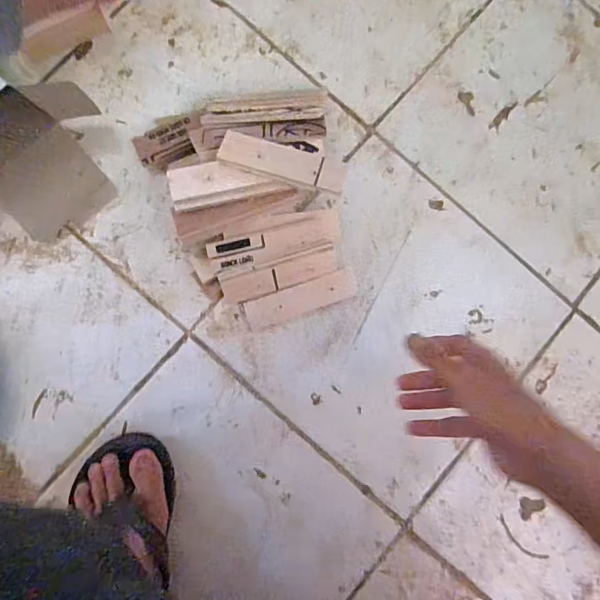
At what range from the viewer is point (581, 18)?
551mm

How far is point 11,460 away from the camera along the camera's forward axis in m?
0.454

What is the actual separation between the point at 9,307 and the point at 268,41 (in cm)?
40.4

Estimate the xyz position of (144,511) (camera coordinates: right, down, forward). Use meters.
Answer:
(-0.147, 0.200, 0.434)

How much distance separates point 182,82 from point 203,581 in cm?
51.5

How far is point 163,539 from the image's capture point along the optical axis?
43.6 cm

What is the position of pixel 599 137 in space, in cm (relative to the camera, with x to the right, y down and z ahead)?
(34.8, -18.9, 53.4)

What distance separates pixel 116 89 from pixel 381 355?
0.410 m

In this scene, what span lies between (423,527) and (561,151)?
44.8 centimetres

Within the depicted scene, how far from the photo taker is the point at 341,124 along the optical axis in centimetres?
51.3

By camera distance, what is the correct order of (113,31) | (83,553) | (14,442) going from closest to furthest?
(83,553)
(14,442)
(113,31)

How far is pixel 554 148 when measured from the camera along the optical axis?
53.2 centimetres

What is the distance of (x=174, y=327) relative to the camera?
1.581 ft

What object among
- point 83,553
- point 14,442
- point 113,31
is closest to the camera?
point 83,553

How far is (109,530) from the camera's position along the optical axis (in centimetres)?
41.6

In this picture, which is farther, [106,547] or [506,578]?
[506,578]

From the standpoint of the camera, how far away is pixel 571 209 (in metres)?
0.525

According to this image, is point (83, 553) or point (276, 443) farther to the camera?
point (276, 443)

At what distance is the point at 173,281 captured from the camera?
0.488 meters

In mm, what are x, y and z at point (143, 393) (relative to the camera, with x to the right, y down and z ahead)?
(-162, 97, 474)

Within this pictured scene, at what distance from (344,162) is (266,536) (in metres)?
0.404

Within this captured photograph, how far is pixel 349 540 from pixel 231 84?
1.669ft

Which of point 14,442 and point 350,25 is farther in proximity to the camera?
point 350,25
